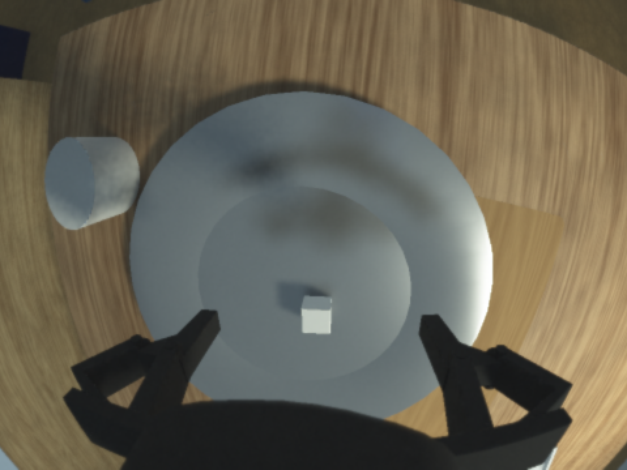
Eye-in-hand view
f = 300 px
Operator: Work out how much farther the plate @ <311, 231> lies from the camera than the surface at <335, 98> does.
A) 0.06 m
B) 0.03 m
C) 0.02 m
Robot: B) 0.03 m
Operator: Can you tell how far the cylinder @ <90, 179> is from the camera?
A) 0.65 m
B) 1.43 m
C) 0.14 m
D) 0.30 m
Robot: C) 0.14 m
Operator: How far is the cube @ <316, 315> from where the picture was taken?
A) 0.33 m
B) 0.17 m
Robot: B) 0.17 m
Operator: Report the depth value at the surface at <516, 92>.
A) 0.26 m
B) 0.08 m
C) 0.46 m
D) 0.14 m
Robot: D) 0.14 m
